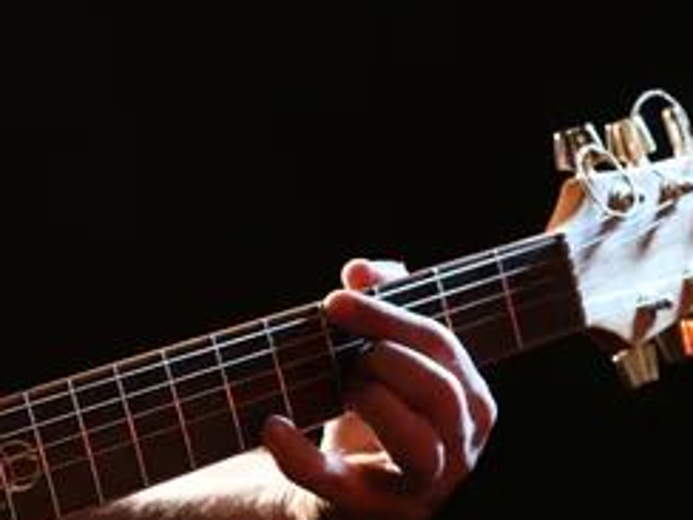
What's the camera depth reading for the headstock at column 668, row 237?
(A) 95.2 in (B) 48.4 in (C) 187.1 in
Answer:
(B) 48.4 in
What depth does the camera see the dark wooden neck at column 61, row 447 at?
(A) 28.9 in (B) 45.1 in
Answer:
(B) 45.1 in
Roughly how far is the dark wooden neck at column 61, row 447 from the headstock at column 668, row 237 in the actual scene?
(A) 22.0 in (B) 13.5 in
Answer:
(B) 13.5 in
